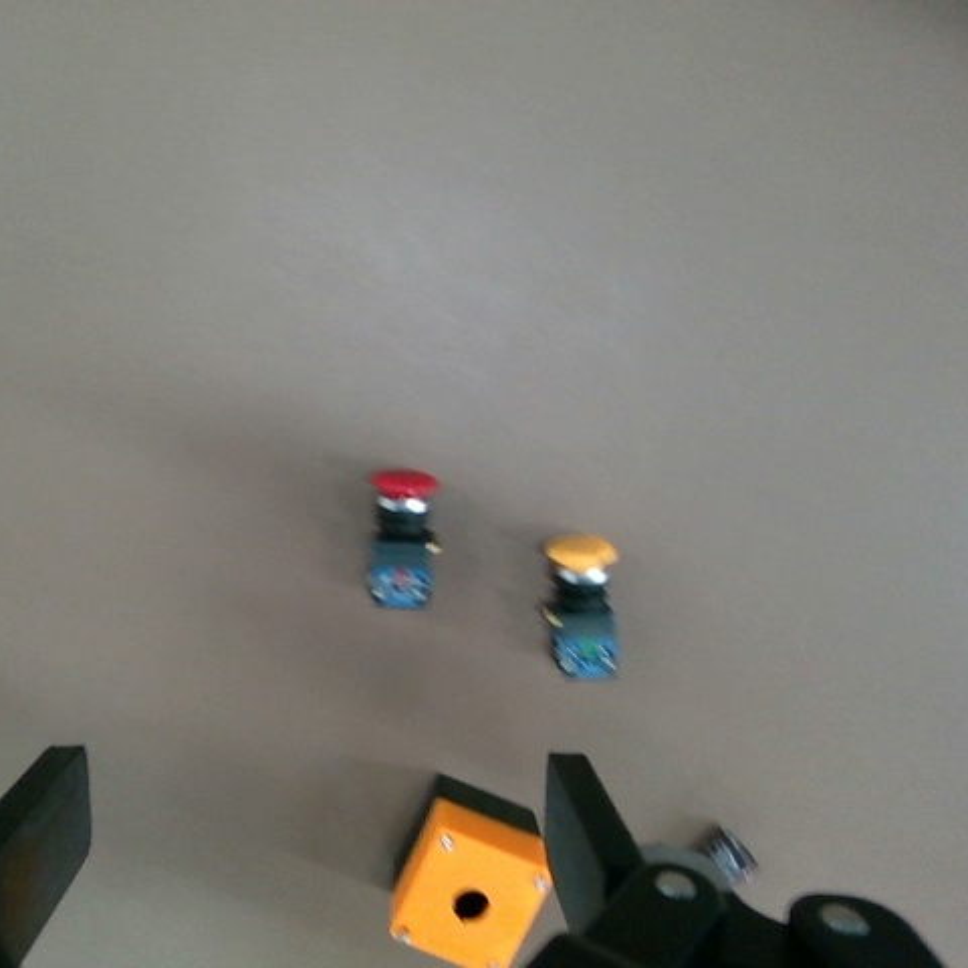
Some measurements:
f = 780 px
1. How much approach distance remains between the fingertips and the orange box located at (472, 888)?
(A) 42.4 centimetres
(B) 16.3 centimetres
(C) 26.3 centimetres
C
2. In the gripper's camera frame: up or down to point at the orange box?
(A) up
(B) down
B
3. Left or right: where is the orange box relative to the jaws?
(A) right
(B) left
A
